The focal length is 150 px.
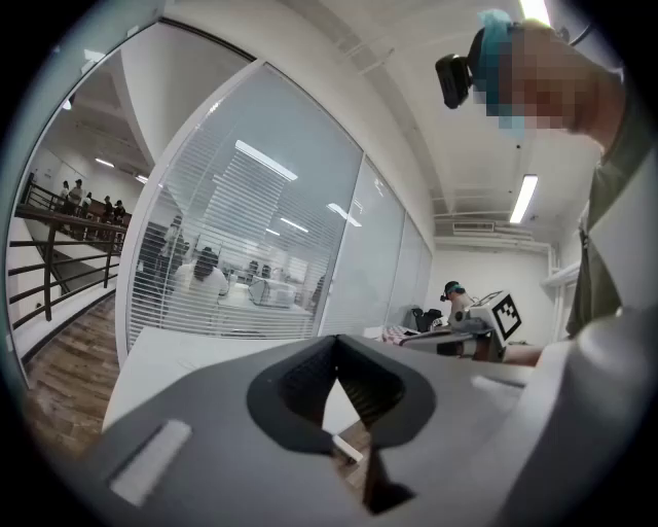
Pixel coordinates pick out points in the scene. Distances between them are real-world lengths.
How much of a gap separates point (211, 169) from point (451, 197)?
11.906 ft

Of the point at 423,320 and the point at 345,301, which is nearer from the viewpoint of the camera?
the point at 345,301

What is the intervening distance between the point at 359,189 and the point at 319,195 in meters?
0.439

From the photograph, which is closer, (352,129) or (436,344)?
(436,344)

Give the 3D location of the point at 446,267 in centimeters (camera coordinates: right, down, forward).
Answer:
(262.9, 11.0, 301.0)

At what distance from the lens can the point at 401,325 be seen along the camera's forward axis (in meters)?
2.112

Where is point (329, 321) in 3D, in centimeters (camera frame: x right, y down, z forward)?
(-0.2, 43.4, 108.9)

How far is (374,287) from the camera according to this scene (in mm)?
1475

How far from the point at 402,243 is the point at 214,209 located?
191.5cm

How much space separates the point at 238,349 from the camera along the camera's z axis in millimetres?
580

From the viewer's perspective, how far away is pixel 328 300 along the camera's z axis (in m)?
1.064

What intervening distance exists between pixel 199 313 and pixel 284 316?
0.448m

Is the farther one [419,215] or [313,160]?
[419,215]

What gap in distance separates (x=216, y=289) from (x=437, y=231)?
13.225 ft

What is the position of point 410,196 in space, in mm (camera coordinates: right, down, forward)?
(1152, -943, 1967)

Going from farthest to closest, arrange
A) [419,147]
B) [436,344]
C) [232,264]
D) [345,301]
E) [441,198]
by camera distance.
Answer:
1. [441,198]
2. [419,147]
3. [345,301]
4. [232,264]
5. [436,344]

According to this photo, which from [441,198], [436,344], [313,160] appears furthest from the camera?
[441,198]

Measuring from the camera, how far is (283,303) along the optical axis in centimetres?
85.7

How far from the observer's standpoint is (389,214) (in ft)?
5.176

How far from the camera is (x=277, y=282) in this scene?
32.36 inches

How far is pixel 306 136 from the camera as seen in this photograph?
0.824 metres

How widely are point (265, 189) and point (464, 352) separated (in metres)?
0.909

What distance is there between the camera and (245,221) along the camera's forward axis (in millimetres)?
679
